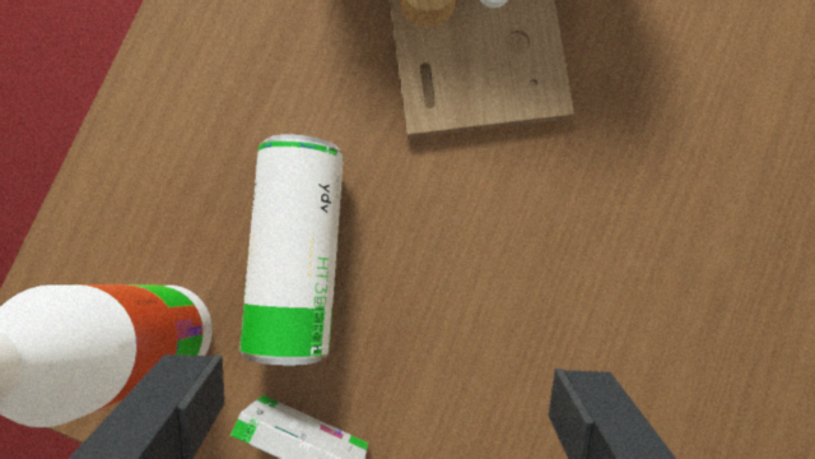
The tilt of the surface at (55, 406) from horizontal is 60°.
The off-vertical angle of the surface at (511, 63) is 90°.
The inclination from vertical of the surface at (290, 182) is 87°.
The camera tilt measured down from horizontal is 84°.
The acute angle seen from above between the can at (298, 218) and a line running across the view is 87°.
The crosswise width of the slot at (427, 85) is 0.7 cm.
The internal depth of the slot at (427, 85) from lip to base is 0.7 cm.
